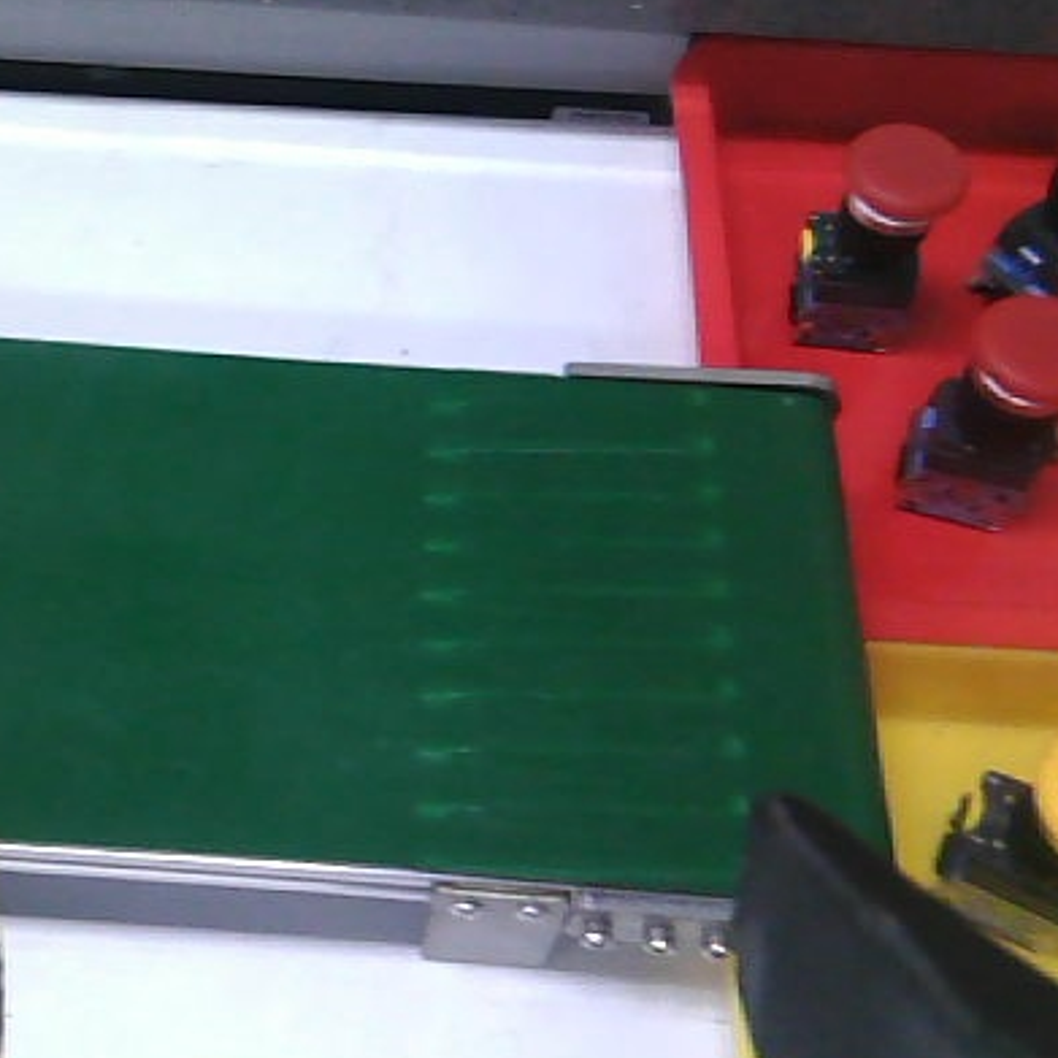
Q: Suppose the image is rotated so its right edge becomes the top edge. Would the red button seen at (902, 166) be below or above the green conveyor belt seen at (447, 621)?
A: above
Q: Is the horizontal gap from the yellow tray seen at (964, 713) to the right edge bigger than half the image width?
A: no
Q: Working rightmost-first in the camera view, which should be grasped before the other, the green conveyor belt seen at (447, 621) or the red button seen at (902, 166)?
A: the red button
